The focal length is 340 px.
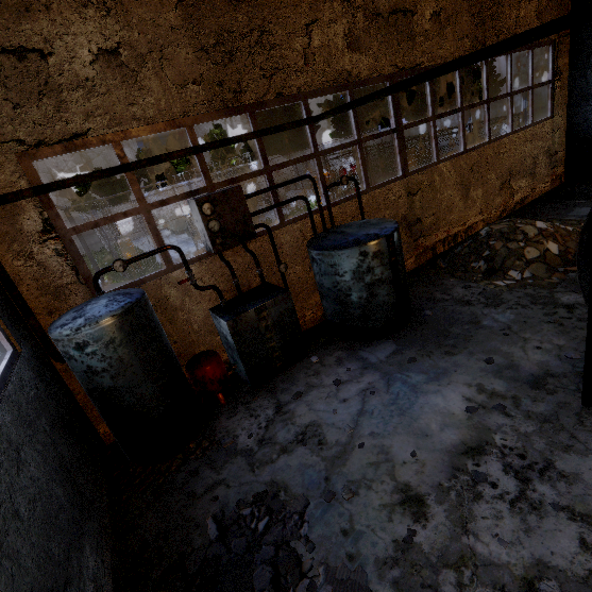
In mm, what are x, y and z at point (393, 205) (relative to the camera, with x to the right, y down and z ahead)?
(2641, -2440, 9165)

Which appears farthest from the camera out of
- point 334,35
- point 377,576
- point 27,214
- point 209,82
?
point 334,35

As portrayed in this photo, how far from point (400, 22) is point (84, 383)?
10.1 m

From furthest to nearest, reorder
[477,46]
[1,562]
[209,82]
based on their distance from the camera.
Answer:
[477,46]
[209,82]
[1,562]

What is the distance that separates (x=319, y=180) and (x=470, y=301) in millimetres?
4411

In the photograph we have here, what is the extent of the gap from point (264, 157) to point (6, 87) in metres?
4.08

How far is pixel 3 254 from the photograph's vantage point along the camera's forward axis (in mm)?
5139

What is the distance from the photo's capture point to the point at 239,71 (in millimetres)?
6371

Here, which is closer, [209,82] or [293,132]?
[209,82]

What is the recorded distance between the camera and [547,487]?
12.5 ft

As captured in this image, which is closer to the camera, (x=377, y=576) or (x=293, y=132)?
(x=377, y=576)

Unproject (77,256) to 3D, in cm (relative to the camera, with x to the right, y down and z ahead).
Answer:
(-365, -66, 567)

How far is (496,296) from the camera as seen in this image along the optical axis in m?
7.59

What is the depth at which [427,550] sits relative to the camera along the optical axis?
359 centimetres

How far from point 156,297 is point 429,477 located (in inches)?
210

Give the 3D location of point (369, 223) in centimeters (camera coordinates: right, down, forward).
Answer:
(165, -163, 763)

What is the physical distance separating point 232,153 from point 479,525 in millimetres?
43274

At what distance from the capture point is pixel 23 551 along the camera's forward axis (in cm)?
264

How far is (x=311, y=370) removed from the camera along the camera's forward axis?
6.93 meters

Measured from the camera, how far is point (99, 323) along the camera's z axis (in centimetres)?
471

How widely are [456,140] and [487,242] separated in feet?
41.6

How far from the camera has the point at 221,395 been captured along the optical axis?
6666 mm

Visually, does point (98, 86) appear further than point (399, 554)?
Yes
